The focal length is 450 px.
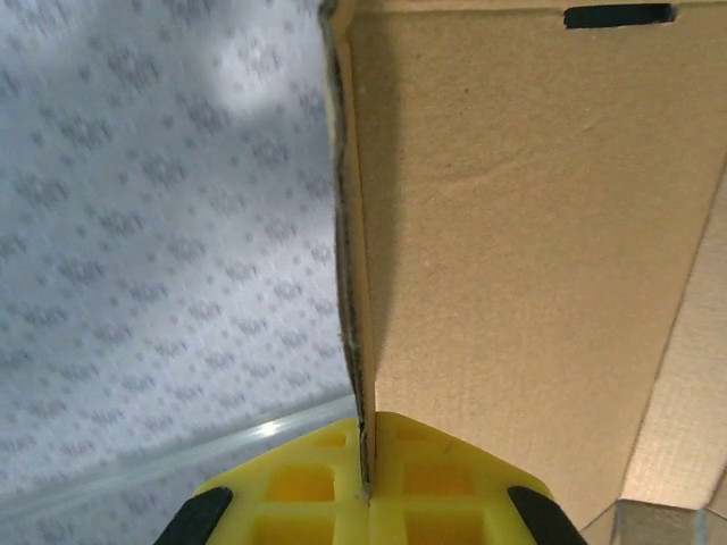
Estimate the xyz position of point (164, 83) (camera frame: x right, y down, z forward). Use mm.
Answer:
(-217, -205, 474)

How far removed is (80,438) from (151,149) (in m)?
0.531

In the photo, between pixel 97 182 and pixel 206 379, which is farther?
pixel 206 379

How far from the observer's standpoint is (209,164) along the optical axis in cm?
54.5

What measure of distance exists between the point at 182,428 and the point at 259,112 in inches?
23.66

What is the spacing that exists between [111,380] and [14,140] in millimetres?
387

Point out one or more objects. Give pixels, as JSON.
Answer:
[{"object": "upright cardboard wall", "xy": [534, 250]}]

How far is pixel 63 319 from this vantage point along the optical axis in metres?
0.595

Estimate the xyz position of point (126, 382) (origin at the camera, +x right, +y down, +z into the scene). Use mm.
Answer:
(-380, 174, 702)

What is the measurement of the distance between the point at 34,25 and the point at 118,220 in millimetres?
214

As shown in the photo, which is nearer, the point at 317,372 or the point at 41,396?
the point at 41,396

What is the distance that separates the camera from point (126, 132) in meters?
0.490

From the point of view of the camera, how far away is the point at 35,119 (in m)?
0.451

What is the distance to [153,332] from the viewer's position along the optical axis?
665mm

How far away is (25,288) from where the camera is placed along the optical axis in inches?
21.68

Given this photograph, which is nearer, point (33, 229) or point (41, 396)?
point (33, 229)

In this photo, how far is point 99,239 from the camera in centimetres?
54.9

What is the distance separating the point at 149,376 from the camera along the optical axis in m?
0.714
